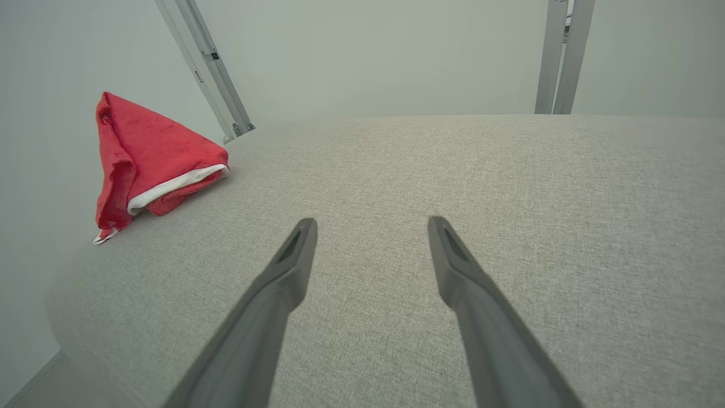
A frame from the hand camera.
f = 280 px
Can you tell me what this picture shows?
A red and white piece of cloth lies bunched up near the edge of a light grey, fabric-like surface, with two dark gripper fingers in the foreground and pale walls with metal posts behind.
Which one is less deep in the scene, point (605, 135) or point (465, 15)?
Point (605, 135).
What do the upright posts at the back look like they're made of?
They look like they're made of metal, probably aluminium.
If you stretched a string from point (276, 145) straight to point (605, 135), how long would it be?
17.9 in.
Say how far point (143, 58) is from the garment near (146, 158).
23.2 in.
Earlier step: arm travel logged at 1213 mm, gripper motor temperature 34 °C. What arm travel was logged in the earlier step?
1213 mm
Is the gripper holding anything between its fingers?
No, it's empty.
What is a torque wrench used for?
It is used to tighten bolts or nuts to a specific torque.
